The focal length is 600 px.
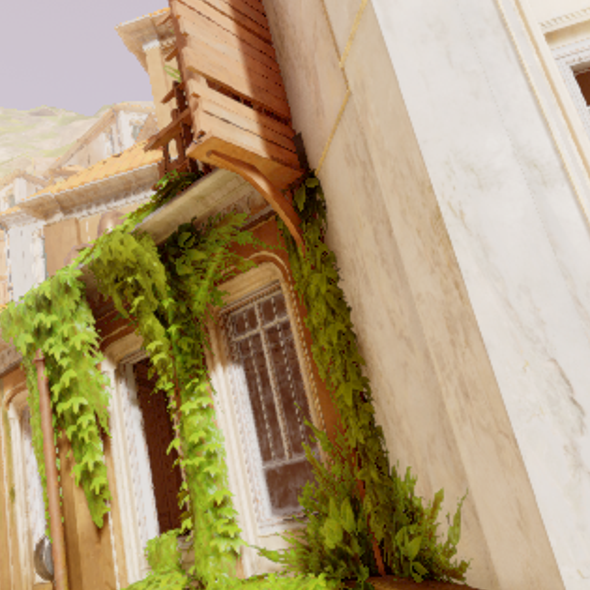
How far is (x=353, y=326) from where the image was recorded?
227 inches

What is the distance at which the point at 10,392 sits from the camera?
10.4 metres

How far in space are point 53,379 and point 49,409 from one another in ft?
1.43

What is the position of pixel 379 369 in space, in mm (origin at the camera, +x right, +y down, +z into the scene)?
(731, 662, 5336)

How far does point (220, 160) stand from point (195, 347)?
2701mm

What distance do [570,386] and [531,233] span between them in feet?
2.83

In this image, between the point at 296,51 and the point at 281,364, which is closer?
the point at 296,51

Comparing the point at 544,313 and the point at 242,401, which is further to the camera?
the point at 242,401

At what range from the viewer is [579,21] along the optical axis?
4040mm

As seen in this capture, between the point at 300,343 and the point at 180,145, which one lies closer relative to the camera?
the point at 300,343

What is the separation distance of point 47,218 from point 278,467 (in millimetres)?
9188

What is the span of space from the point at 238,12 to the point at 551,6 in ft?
12.5

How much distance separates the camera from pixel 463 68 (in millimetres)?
3764

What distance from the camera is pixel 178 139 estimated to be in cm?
803

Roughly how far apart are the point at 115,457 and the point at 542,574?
6.71 metres

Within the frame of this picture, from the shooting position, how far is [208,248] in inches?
289

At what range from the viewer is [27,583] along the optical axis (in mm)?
9693

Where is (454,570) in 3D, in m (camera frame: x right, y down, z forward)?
(1.14, 1.99, 4.40)

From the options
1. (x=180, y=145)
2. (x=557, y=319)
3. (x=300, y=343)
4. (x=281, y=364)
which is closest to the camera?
(x=557, y=319)

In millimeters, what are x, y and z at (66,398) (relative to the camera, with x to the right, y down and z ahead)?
(-3329, 1493, 8527)

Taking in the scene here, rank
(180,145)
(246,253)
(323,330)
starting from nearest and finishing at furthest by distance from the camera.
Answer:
(323,330), (246,253), (180,145)

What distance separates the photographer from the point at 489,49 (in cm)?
389

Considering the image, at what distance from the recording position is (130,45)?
49.0ft
